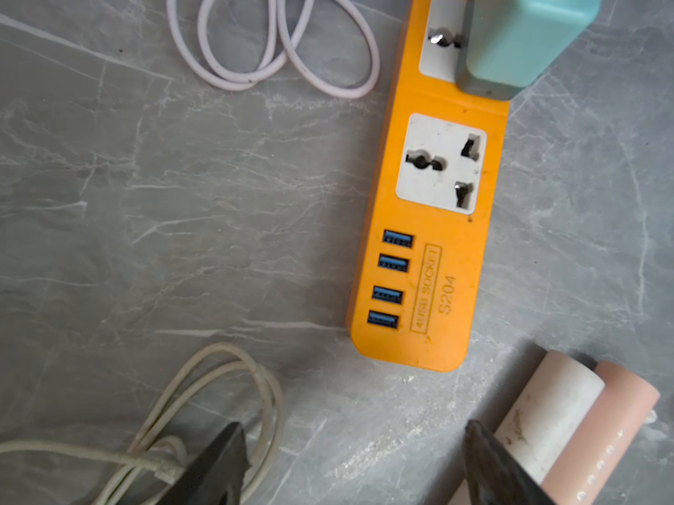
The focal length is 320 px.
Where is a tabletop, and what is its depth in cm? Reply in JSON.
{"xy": [111, 203], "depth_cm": 14.9}
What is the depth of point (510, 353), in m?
0.160
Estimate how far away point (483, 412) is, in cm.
15.9
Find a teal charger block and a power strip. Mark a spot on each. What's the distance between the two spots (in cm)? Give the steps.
Teal charger block: at (525, 32), depth ≈ 9.4 cm
Power strip: at (432, 286), depth ≈ 12.7 cm
Gap across the image ≈ 7.6 cm
Depth gap = 12.7 − 9.4 = 3.3 cm
Straight-line distance = √(gap across the image² + depth gap²) = √(7.6² + 3.3²) = 8.3 cm
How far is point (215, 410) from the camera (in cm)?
14.9
